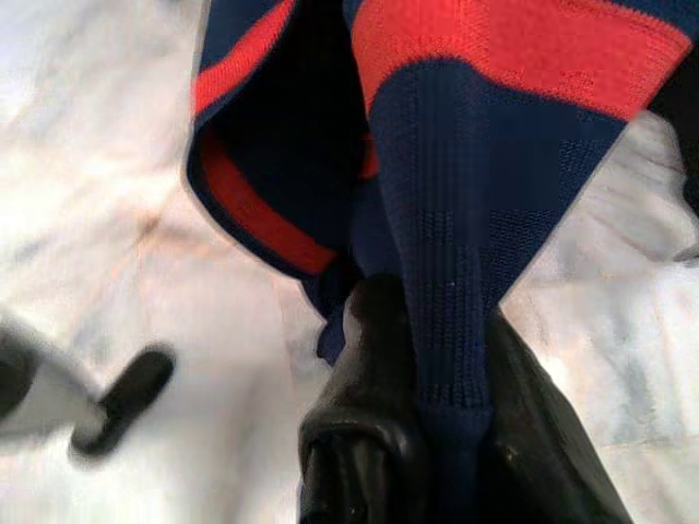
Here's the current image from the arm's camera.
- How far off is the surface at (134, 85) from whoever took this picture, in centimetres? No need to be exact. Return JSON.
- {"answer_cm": 90}
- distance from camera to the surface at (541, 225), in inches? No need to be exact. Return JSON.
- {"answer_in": 3}
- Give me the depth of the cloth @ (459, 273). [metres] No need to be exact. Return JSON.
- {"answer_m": 0.06}
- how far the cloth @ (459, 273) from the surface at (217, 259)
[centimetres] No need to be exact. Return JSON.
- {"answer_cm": 75}
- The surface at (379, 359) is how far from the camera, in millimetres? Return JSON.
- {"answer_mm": 62}
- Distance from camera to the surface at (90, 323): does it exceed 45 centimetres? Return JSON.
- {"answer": true}
